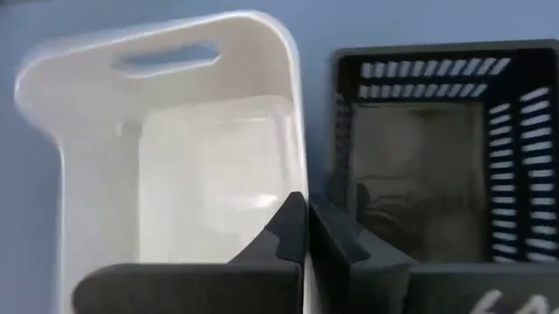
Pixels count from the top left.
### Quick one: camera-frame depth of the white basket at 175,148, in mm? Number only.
196

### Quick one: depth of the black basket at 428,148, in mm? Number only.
191

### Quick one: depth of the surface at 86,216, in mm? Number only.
166

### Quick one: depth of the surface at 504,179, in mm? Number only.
175

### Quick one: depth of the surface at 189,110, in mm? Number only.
193

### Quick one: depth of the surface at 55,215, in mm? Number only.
247

